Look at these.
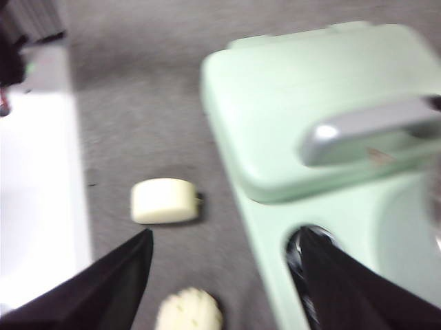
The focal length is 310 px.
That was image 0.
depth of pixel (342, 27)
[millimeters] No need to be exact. 368 mm
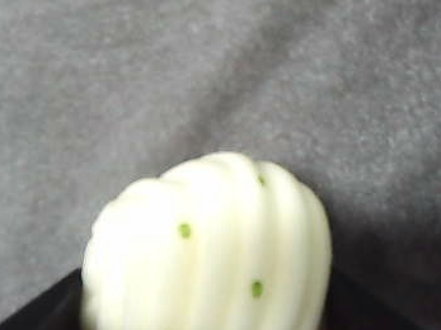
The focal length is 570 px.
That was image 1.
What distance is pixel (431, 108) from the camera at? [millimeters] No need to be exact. 138 mm
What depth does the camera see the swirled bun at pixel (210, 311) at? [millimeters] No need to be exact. 101 mm
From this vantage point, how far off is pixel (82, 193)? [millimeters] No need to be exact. 132 mm
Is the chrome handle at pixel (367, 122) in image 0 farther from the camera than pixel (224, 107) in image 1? yep
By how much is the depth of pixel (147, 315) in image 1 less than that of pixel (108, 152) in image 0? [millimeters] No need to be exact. 254 mm
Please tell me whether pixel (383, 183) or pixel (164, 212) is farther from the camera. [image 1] pixel (383, 183)
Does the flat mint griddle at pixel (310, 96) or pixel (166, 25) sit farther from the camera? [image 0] pixel (166, 25)
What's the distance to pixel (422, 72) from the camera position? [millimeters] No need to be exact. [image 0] 321 mm
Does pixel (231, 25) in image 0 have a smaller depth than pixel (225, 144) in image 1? nope
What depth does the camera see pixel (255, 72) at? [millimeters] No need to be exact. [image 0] 311 mm
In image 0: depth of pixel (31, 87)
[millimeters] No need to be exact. 394 mm
